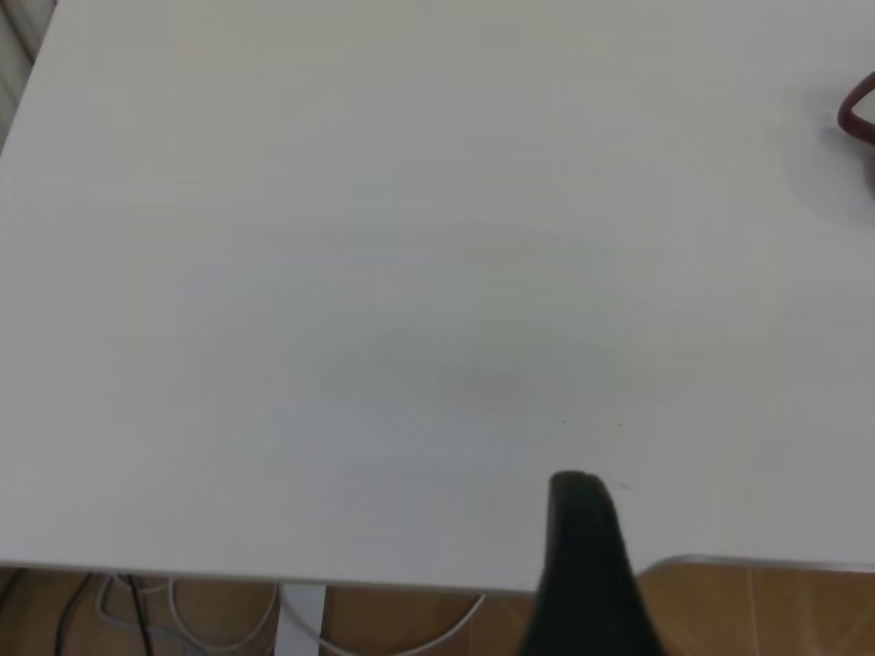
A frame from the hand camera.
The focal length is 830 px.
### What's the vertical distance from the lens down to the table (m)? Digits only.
0.464

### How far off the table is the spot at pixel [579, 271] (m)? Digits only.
0.000

